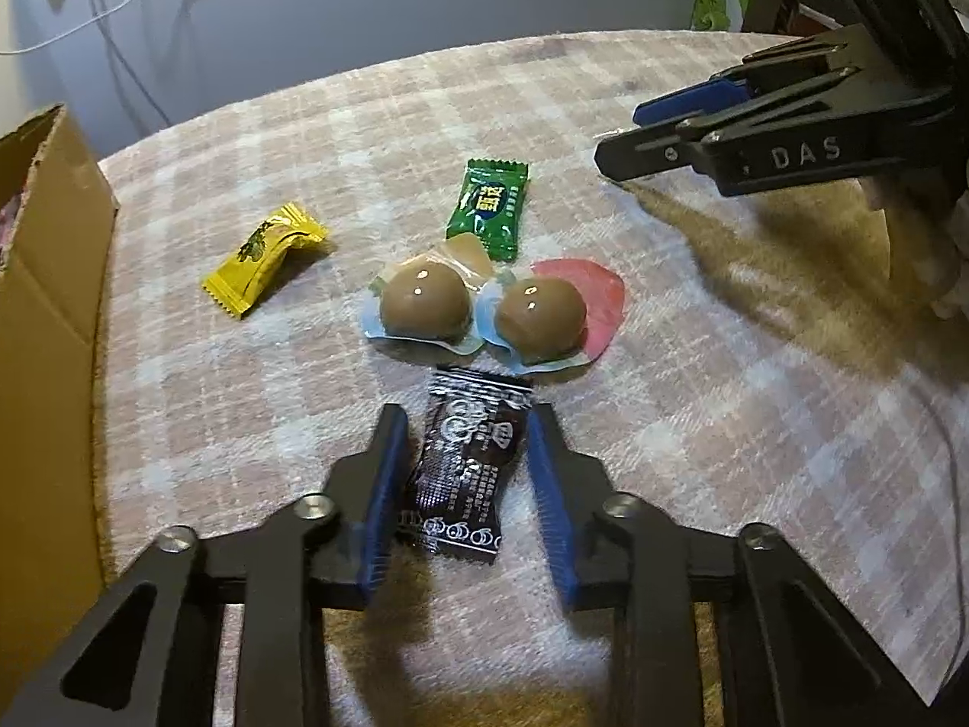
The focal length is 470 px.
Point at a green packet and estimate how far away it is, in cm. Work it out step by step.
Position in the image: (489, 206)
Edges: (456, 204), (521, 213)
Apparent size = √((521 − 456)² + (213 − 204)²) = 66 px
True size ≈ 2.4 cm
Depth = focal length × true size ÷ apparent size = 470 × 2.4 ÷ 66 = 17.1 cm
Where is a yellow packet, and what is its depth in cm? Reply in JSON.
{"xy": [264, 256], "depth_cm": 15.1}
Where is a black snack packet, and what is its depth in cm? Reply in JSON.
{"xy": [470, 470], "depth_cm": 11.1}
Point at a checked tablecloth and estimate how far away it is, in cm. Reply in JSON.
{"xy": [706, 401], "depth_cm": 12.9}
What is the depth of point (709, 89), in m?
0.171
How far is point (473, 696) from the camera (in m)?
0.080
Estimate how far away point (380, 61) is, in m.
0.645
